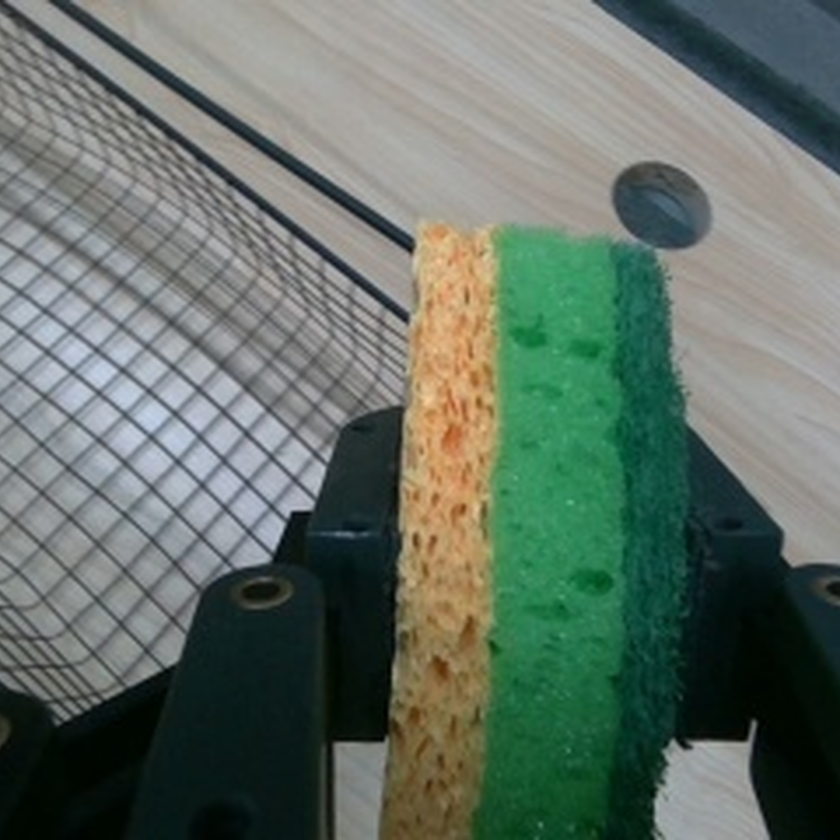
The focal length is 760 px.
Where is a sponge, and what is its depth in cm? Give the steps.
Position in the image: (544, 432)
Edge pixels: (405, 529), (681, 544)
Size in the image = sqrt((681 - 405)^2 + (544 - 529)^2) = 276 px
True size: about 2.5 cm
Depth = focal length * true size / size in the image = 760 * 2.5 / 276 = 6.9 cm
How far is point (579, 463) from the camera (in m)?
0.07
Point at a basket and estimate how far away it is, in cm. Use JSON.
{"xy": [36, 435], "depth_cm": 27.1}
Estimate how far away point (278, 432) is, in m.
0.29
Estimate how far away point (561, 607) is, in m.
0.07
